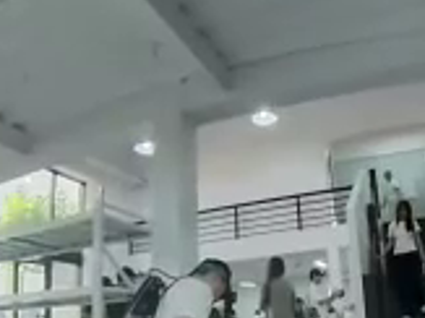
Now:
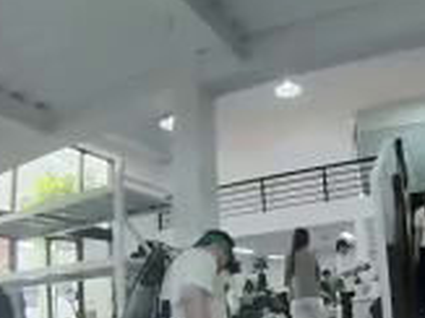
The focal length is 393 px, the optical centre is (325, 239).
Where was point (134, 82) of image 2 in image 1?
[115, 106]
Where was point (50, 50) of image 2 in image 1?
[33, 71]
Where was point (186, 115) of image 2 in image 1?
[168, 142]
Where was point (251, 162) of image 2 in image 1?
[226, 189]
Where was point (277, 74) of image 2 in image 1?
[257, 104]
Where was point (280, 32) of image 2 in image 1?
[264, 64]
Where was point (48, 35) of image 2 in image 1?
[31, 55]
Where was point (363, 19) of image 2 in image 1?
[347, 55]
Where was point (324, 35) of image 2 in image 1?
[308, 69]
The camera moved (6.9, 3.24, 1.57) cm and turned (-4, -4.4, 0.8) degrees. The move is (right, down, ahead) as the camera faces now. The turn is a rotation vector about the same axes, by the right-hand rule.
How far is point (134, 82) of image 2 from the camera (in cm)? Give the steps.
Match in image 1: (115, 106)
Lens distortion: too large to triangulate
Estimated depth ≈ 299.8 cm
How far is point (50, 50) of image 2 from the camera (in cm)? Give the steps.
Match in image 1: (33, 71)
Lens distortion: too large to triangulate
Estimated depth ≈ 240.3 cm
